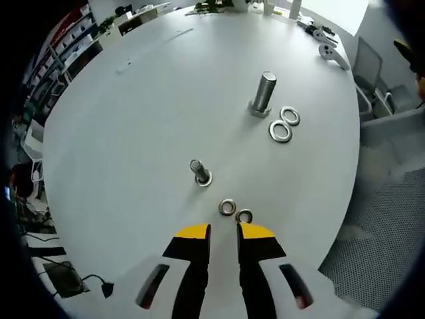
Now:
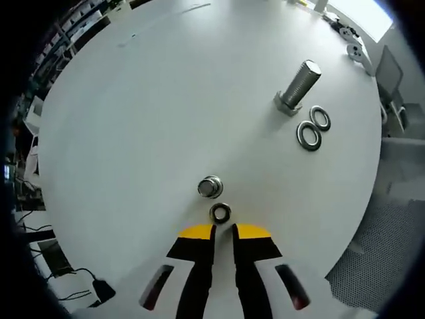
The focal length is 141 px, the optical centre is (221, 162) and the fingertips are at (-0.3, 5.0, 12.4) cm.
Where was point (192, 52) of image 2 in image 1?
[181, 74]
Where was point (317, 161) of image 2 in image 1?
[290, 151]
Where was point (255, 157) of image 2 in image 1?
[236, 153]
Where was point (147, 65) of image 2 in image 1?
[144, 87]
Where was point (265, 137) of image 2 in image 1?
[243, 136]
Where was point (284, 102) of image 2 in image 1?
[254, 108]
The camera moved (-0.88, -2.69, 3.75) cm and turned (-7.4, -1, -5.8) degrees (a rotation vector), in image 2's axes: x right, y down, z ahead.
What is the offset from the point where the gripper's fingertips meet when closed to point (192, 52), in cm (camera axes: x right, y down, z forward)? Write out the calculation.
In image 1: (181, 74)
Lens distortion: too large to triangulate
Depth by eye ≈ 15.8 cm
Right of the camera ≈ -4.2 cm
Down from the camera ≈ -16.1 cm
From the fingertips = (right, down, depth) - fingertips = (-4.2, -16.1, 15.8) - (-0.3, 5.0, 12.4) = (-3.9, -21.1, 3.4) cm
Is that point where the fingertips would close? no
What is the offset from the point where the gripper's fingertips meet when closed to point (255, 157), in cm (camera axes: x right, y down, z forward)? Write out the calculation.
In image 1: (236, 153)
Lens distortion: small
With the camera's turn undone = (236, 153) rotated by (7.4, 1, 5.8) degrees = (241, 136)
Parallax in y = 136 - 157 = -21 px
Pixels from centre = 136 - 162 = -26 px
Depth = (focal length × move down - pixels from centre × move ahead) / parallax = (141 × (-2.69) - (-26) × 3.75) / (-21) = (-379.29 - (-97.5)) / (-21) = -281.79 / (-21) = 13.4 cm
Right of the camera = (x - centre x) × depth / focal length = (255 - 221) × 13.4 / 141 = 3.2 cm
Down from the camera = (y - centre y) × depth / focal length = (157 - 162) × 13.4 / 141 = -0.5 cm
From the fingertips = (right, down, depth) - fingertips = (3.2, -0.5, 13.4) - (-0.3, 5.0, 12.4) = (3.5, -5.5, 1.0) cm
Is that point where the fingertips would close? no
